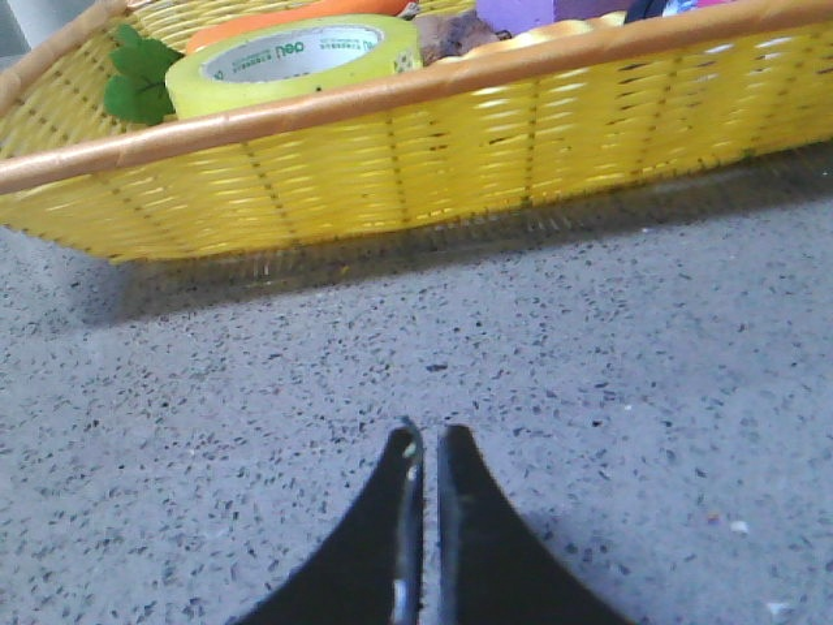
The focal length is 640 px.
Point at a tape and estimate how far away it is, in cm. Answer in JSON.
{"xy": [302, 57], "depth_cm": 32.1}
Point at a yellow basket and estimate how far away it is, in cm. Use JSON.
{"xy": [542, 123], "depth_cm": 20.2}
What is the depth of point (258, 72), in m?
0.315
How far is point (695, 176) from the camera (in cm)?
25.5
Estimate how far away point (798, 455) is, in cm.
15.1
